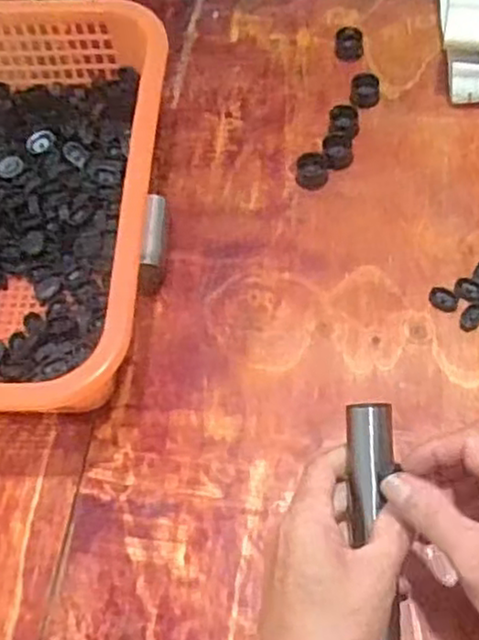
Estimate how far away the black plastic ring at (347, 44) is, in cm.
63.1
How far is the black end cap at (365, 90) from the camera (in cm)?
60.4
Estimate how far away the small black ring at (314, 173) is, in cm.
57.4
